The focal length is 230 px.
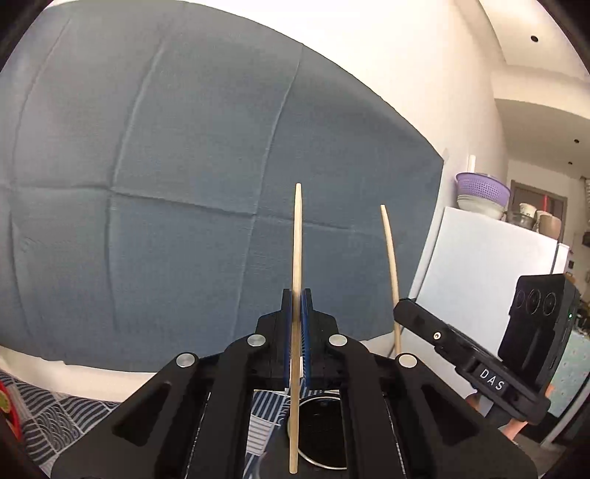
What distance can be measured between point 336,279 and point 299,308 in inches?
13.79

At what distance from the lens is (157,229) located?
253 millimetres

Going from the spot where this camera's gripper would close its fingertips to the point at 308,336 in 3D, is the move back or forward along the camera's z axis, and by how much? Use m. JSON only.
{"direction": "back", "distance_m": 0.047}

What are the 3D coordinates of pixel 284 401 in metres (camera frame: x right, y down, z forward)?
(-0.017, 0.301, 0.343)

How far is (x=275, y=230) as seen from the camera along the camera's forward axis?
13.66 inches

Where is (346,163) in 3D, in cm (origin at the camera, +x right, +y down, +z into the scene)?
(9.5, -13.8, 38.8)

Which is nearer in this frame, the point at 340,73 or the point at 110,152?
the point at 110,152

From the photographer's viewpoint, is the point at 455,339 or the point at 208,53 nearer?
the point at 455,339

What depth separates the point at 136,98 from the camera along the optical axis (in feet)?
0.62

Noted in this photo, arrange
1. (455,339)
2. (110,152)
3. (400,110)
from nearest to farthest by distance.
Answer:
(455,339) → (110,152) → (400,110)

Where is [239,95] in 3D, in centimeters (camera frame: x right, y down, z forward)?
(-7.5, -19.7, 25.9)

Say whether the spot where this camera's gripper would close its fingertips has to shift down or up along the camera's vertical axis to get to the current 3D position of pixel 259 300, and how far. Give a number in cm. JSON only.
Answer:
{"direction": "down", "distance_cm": 6.6}

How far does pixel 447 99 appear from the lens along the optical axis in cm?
55.1

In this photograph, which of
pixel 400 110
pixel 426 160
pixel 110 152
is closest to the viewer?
pixel 110 152

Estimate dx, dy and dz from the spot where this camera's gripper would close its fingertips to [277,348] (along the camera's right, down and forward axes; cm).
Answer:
(-0.6, 0.6, -5.1)

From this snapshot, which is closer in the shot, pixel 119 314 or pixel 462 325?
pixel 119 314

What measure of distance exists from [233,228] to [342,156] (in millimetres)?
227

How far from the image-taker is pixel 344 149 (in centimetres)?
37.7

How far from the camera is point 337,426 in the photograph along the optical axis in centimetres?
19.7

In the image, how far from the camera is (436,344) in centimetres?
12.5

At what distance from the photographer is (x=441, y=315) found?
0.64m

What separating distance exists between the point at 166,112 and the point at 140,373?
1.377ft

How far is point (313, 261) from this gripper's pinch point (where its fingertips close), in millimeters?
275

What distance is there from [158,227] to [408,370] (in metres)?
0.29

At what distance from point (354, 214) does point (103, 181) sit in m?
0.42

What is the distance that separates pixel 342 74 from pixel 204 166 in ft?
0.97

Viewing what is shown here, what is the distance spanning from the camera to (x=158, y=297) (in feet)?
0.90
